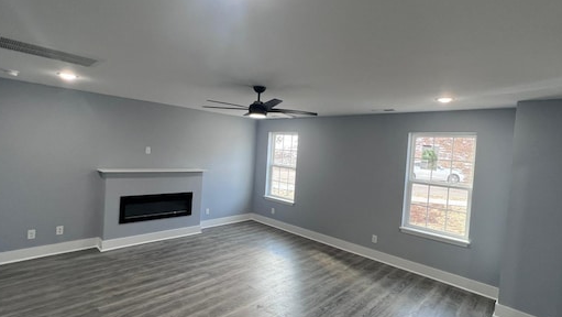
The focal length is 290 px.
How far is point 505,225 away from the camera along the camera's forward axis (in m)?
3.70

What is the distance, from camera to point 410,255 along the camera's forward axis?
4533 mm

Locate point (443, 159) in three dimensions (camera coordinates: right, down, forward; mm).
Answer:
(2430, 8, 4374)

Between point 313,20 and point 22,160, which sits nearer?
point 313,20

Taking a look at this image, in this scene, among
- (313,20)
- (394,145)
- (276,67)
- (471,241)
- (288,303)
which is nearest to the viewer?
(313,20)

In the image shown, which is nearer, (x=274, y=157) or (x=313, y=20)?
(x=313, y=20)

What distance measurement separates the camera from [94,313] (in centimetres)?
297

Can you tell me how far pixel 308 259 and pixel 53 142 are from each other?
13.8 feet

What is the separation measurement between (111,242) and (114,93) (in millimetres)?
2343

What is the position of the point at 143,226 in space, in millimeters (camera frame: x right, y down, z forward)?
(-2345, 1156, 5058)

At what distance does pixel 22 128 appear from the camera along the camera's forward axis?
159 inches

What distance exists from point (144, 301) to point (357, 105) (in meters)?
3.61

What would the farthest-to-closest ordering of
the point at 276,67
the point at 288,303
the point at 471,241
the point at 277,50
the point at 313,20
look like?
the point at 471,241 > the point at 288,303 > the point at 276,67 > the point at 277,50 > the point at 313,20

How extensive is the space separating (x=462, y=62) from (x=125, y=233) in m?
5.12

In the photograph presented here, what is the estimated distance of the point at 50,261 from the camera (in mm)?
4109

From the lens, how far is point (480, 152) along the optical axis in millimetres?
3931

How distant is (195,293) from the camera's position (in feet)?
11.4

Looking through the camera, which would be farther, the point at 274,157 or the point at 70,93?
the point at 274,157

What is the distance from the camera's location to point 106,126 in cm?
478

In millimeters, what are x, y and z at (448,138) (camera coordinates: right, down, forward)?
(2478, -301, 4344)

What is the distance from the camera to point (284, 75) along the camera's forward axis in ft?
9.18

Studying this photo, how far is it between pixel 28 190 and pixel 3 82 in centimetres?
146

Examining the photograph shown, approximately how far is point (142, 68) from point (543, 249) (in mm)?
4539
